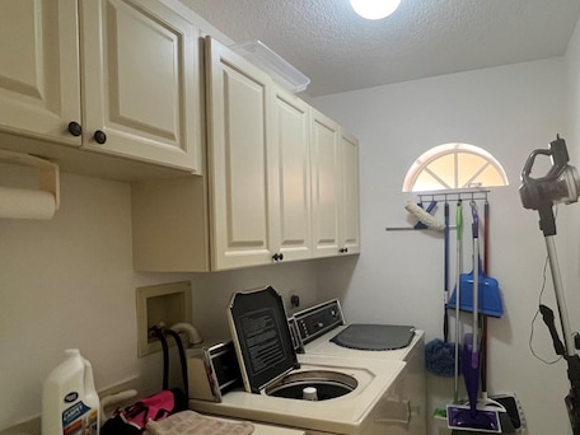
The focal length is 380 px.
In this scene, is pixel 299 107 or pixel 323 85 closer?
pixel 299 107

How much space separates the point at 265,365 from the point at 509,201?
5.65ft

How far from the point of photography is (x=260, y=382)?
1536mm

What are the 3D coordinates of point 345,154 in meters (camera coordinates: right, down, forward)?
(0.36, -0.39, 2.48)

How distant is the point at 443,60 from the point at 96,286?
214 centimetres

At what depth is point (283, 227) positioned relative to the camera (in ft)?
5.71

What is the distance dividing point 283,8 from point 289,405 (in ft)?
5.48

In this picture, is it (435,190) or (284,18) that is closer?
(284,18)

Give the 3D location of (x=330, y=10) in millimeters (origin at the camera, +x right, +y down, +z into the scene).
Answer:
(188, -922, 1799)

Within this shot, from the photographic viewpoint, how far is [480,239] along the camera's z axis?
2266 mm

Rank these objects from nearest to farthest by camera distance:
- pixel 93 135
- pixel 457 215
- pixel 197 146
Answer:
pixel 93 135 < pixel 197 146 < pixel 457 215

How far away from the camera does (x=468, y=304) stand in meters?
2.20

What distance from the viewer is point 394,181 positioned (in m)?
2.58

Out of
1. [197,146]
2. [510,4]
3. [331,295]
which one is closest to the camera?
[197,146]

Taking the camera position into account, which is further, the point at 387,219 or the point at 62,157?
the point at 387,219

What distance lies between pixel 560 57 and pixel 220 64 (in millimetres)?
1973

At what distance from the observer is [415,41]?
6.73 ft

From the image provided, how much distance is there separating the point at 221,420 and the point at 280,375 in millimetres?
419

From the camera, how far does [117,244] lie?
1.44 metres

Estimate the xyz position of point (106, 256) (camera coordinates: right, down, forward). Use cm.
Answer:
(-63, 14, 139)

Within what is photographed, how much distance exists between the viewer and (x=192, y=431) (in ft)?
3.88

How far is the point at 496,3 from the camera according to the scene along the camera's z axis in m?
1.71

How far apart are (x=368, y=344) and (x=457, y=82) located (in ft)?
5.63
